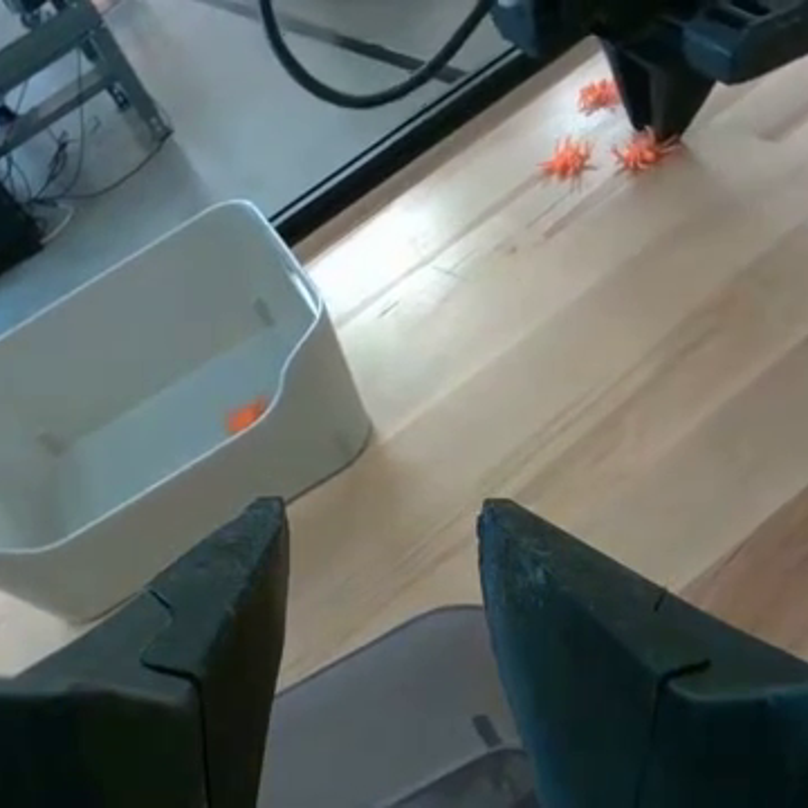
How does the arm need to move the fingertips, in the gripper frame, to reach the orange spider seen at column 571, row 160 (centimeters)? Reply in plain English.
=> 13.1 cm right, 4.8 cm up and 34.5 cm forward to reach the orange spider seen at column 571, row 160.
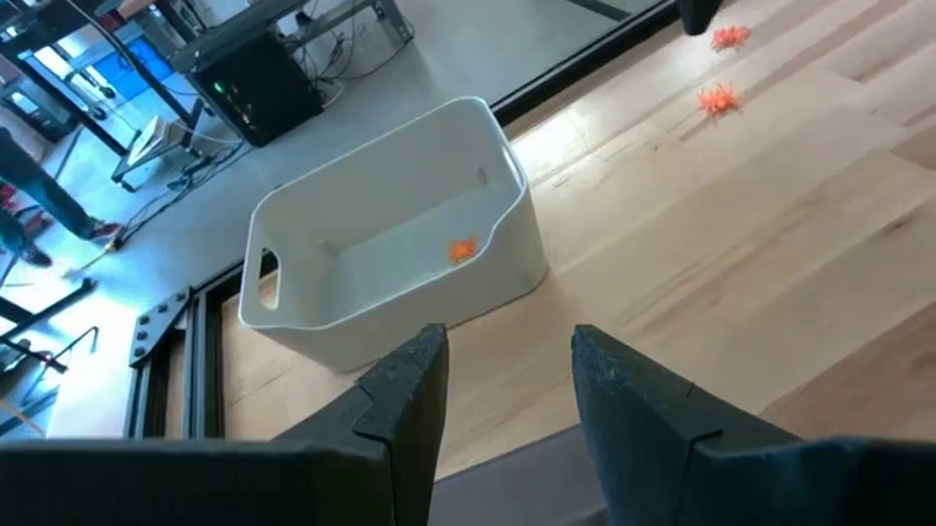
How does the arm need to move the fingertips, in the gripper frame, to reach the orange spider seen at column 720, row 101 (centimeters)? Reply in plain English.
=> 18.1 cm right, 5.2 cm up and 28.9 cm forward to reach the orange spider seen at column 720, row 101.
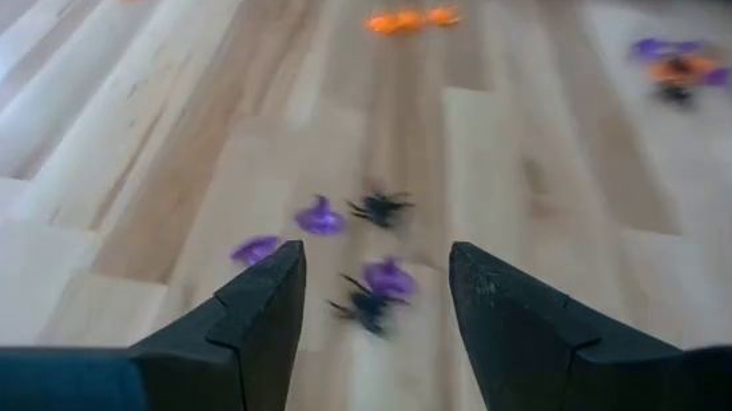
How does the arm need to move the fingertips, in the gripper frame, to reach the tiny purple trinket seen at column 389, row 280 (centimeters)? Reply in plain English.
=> 1.2 cm right, 5.7 cm down and 8.4 cm forward to reach the tiny purple trinket seen at column 389, row 280.
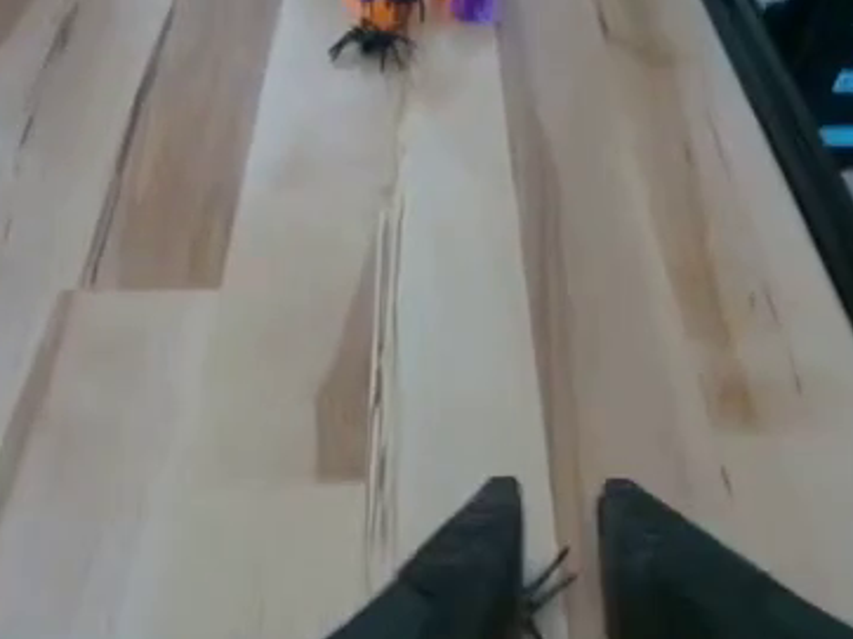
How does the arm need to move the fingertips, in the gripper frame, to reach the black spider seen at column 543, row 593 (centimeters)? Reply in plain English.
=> 0.0 cm left, 4.6 cm down and 4.7 cm forward to reach the black spider seen at column 543, row 593.
